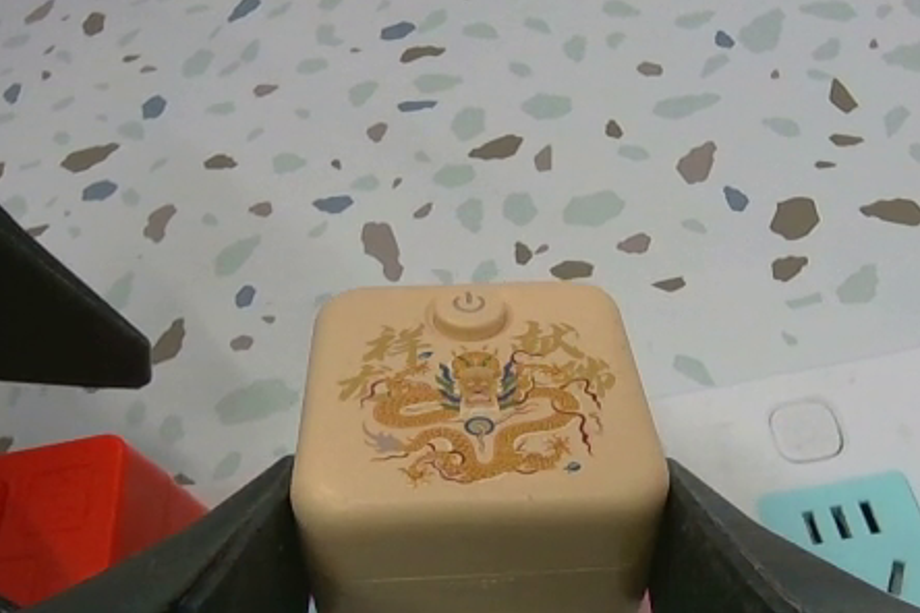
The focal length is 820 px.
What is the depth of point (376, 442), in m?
0.121
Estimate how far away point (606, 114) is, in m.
0.306
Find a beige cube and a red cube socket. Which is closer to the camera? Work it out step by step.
Beige cube: pixel (479, 477), depth: about 11.6 cm
Red cube socket: pixel (32, 522), depth: about 14.7 cm
Compare the depths: 11.6 < 14.7
Closer: beige cube
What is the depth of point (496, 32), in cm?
34.5
